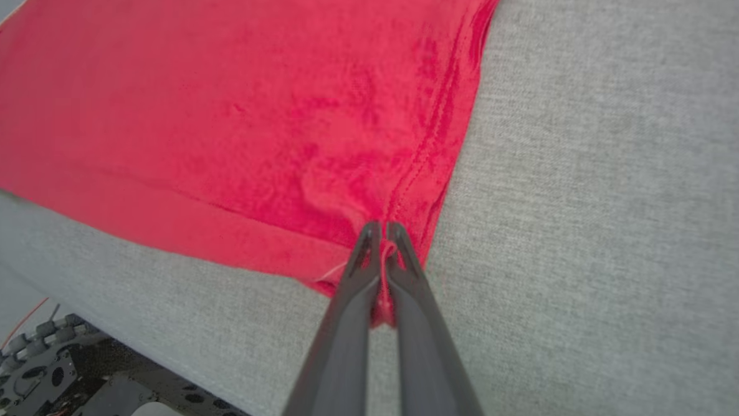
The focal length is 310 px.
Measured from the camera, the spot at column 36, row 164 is 7.7 inches away.
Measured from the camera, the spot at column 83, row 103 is 7.5 inches away.
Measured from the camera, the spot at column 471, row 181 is 5.1 inches away.
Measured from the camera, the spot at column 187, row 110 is 6.6 inches away.
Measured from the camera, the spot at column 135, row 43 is 7.4 inches away.
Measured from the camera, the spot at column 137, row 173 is 6.6 inches away.
